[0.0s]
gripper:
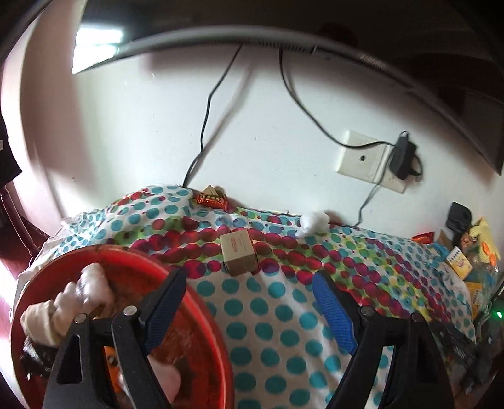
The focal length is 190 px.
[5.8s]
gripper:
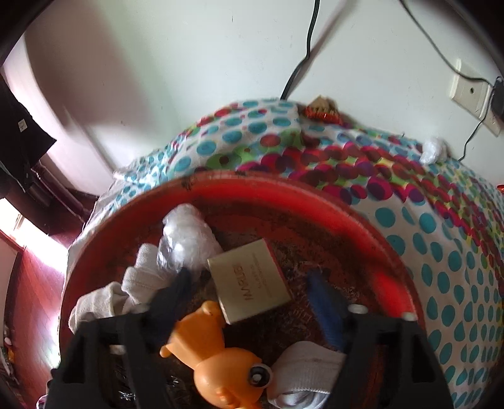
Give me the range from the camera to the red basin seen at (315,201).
about 14.9 cm

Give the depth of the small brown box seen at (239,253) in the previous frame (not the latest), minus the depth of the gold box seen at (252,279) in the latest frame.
13.4 cm

